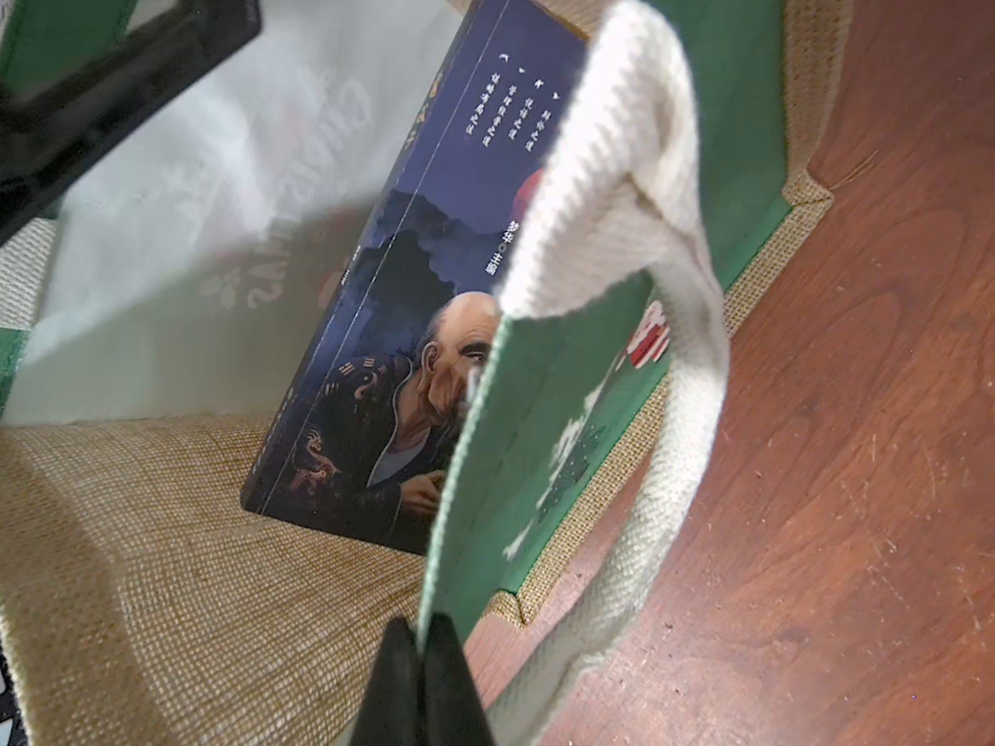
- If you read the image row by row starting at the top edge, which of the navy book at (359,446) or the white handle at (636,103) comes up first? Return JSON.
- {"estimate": "the white handle"}
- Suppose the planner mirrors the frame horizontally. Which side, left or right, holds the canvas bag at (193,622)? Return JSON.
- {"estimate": "right"}
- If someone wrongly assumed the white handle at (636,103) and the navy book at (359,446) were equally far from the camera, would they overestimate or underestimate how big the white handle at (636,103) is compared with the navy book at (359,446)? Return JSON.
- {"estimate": "overestimate"}
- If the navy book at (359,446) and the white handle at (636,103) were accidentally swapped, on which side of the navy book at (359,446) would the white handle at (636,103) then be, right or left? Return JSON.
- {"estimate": "left"}
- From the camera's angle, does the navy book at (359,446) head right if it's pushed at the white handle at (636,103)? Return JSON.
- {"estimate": "yes"}
